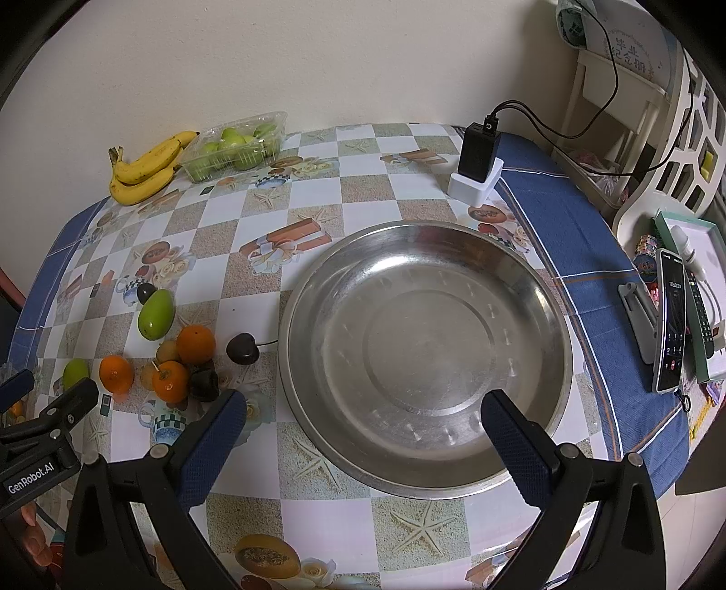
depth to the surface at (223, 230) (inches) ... 12
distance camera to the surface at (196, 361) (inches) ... 8
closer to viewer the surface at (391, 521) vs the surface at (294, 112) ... surface at (391, 521)
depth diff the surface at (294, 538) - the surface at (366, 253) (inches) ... -4
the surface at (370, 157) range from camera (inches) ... 15
